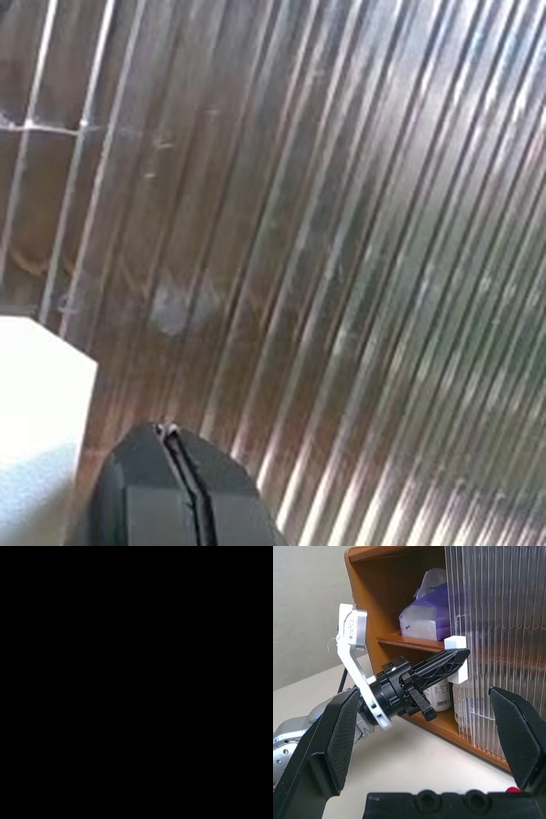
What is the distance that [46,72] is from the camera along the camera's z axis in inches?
4.19

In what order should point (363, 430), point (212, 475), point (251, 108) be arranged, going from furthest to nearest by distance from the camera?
point (363, 430)
point (251, 108)
point (212, 475)

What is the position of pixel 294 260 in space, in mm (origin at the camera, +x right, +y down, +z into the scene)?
(3, -2, 143)

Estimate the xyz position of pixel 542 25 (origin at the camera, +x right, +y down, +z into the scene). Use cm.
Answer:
(4.4, -4.1, 16.8)

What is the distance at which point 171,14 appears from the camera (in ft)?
0.382

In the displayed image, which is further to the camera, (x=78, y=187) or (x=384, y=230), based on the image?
(x=384, y=230)

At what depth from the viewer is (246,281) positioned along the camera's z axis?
137 millimetres

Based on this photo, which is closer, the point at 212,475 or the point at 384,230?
the point at 212,475

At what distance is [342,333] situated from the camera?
15.6cm

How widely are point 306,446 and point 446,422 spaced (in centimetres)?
3.9

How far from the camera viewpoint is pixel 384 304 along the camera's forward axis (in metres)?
0.161

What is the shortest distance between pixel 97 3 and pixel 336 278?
0.061 m

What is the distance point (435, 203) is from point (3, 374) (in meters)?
0.094

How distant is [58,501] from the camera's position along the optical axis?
9.3cm

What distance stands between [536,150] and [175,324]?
80 millimetres

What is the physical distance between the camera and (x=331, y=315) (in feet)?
0.501

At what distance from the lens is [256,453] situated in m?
0.149

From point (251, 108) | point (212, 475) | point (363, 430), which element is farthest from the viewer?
point (363, 430)

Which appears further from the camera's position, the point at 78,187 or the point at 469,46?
the point at 469,46

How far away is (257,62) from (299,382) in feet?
0.173

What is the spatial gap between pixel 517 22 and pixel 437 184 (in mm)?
29

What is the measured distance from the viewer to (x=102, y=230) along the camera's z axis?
0.118 metres

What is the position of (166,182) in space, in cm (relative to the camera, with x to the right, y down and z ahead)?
(-1.4, -1.2, 12.2)
